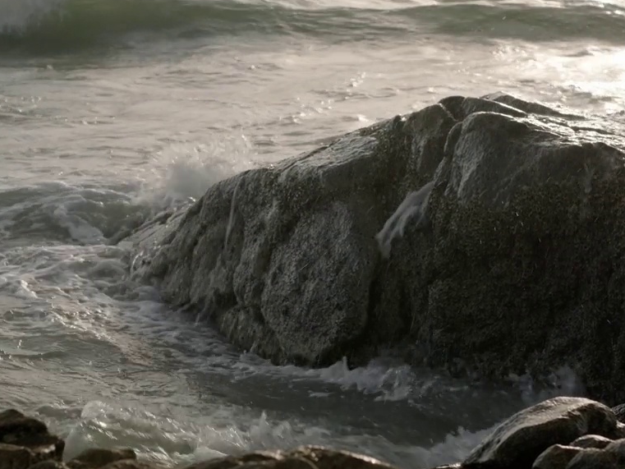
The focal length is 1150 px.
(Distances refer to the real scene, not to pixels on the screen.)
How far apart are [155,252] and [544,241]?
8.29ft

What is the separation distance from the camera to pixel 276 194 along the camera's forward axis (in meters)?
5.64

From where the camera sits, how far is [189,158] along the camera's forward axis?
27.0 feet

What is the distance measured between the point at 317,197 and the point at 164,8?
10285mm

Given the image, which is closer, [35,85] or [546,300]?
[546,300]

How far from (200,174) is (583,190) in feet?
12.2

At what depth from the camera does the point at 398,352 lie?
5.11 m

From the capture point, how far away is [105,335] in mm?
5687

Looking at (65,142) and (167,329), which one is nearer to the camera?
(167,329)

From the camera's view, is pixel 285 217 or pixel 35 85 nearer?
pixel 285 217

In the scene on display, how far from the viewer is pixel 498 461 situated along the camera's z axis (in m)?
3.09

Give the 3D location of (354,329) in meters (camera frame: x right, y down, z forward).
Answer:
(0.19, 0.42, 5.13)

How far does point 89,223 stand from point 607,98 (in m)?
4.98

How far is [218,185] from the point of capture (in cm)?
620

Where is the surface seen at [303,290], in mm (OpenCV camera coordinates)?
(-42, 256, 5273)

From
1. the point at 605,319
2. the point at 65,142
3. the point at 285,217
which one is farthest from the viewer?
the point at 65,142

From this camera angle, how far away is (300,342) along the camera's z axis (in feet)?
17.1

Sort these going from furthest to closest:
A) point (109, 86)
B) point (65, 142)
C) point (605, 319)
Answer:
point (109, 86) → point (65, 142) → point (605, 319)

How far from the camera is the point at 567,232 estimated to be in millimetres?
4803

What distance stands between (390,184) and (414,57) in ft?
24.4

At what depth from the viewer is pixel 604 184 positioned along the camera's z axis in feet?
15.7

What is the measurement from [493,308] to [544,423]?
1758 millimetres

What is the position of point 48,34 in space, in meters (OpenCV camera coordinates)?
(-3.46, -2.63, 14.94)
